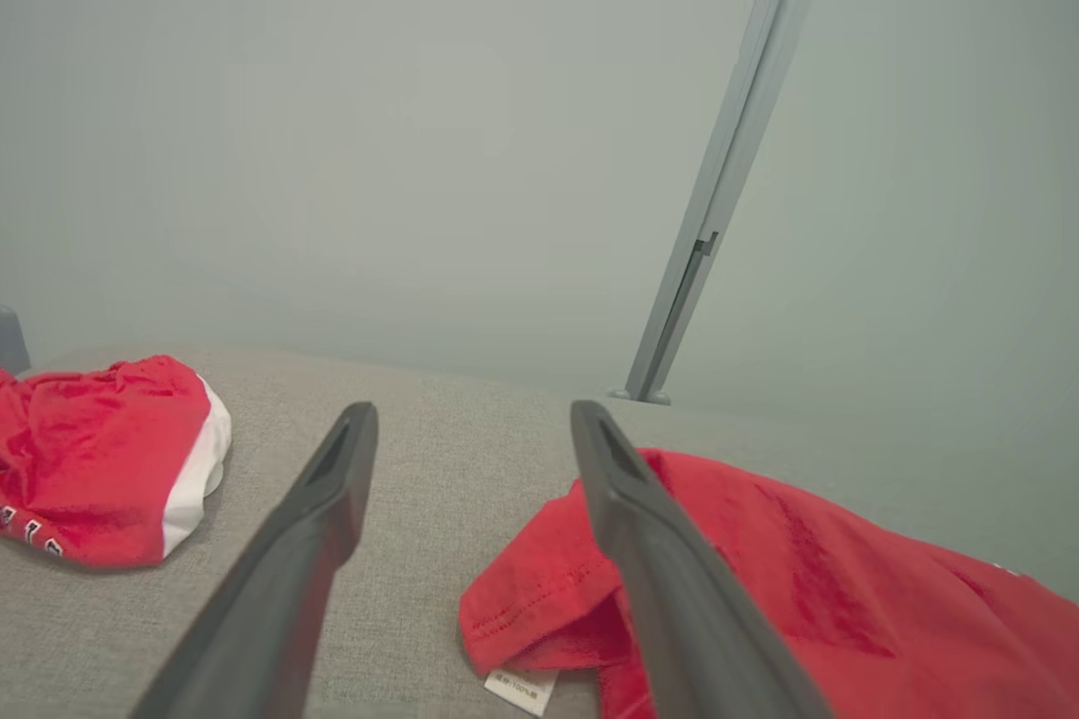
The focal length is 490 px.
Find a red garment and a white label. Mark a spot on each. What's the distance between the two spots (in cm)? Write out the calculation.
Red garment: pixel (929, 635), depth ≈ 20.5 cm
White label: pixel (526, 687), depth ≈ 20.3 cm
Offset in the image plane ≈ 17.7 cm
Depth offset = 20.5 - 20.3 = 0.2 cm
Straight-line distance = √(offset in the image plane² + depth offset²) = √(17.7² + 0.2²) = 17.7 cm
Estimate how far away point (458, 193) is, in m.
0.646
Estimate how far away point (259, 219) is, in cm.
65.1
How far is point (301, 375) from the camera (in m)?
0.416
